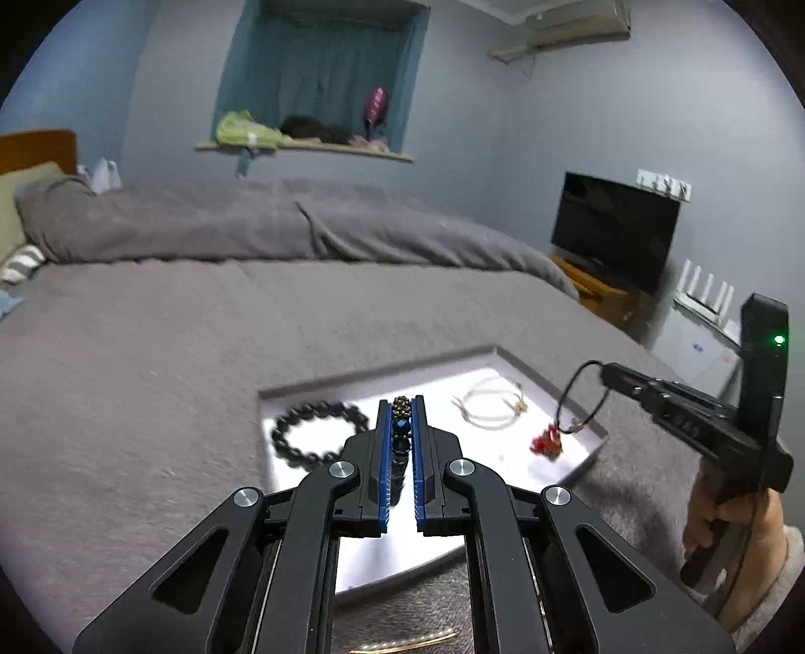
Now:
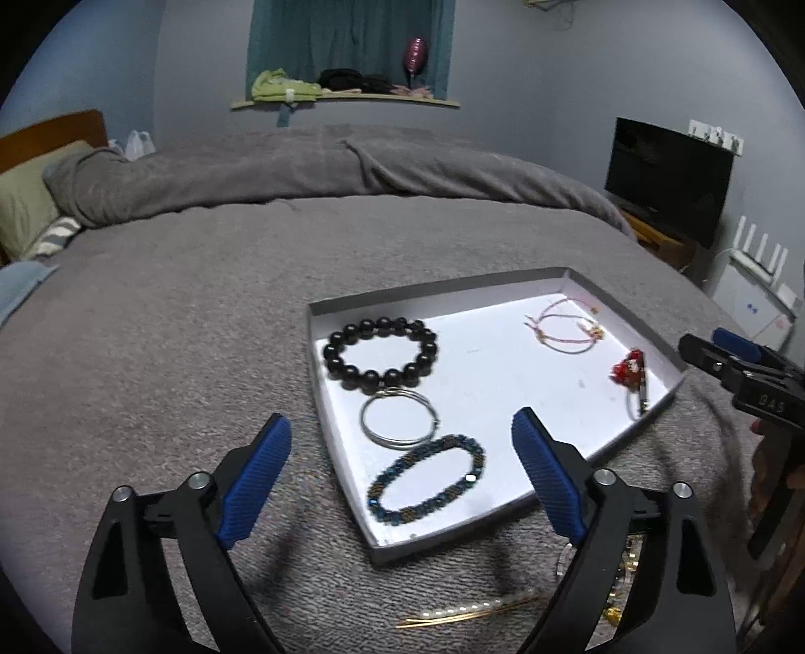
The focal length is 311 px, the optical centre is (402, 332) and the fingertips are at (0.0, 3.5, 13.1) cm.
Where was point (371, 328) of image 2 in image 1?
[311, 411]
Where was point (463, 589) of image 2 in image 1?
[394, 629]
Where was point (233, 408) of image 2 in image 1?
[196, 479]
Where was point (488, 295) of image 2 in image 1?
[419, 376]
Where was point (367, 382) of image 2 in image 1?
[309, 462]
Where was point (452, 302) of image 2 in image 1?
[385, 384]
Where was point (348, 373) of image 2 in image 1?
[293, 455]
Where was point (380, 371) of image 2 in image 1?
[320, 453]
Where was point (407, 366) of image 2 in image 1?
[343, 449]
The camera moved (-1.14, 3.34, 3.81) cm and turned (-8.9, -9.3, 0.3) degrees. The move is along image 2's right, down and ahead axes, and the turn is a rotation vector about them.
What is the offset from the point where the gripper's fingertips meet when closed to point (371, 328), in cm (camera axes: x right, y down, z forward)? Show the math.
In image 1: (311, 411)
Lens distortion: too large to triangulate
Depth ≈ 25.7 cm
Right of the camera = (x − centre x) × depth ÷ focal length = (371 − 402) × 25.7 ÷ 311 = -2.6 cm
Down from the camera = (y − centre y) × depth ÷ focal length = (328 − 332) × 25.7 ÷ 311 = -0.3 cm
From the fingertips = (right, down, depth) − fingertips = (-2.6, -0.3, 25.7) − (0.0, 3.5, 13.1) = (-2.6, -3.8, 12.6) cm
Would the fingertips close on that exact spot? no
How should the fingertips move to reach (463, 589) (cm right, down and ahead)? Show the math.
In image 1: (394, 629)
Lens distortion: too large to triangulate
Depth ≈ 10.8 cm
Right of the camera ≈ 2.9 cm
Down from the camera ≈ 12.3 cm
From the fingertips = (right, down, depth) − fingertips = (2.9, 12.3, 10.8) − (0.0, 3.5, 13.1) = (2.9, 8.8, -2.3) cm
Would the fingertips close on that exact spot? no
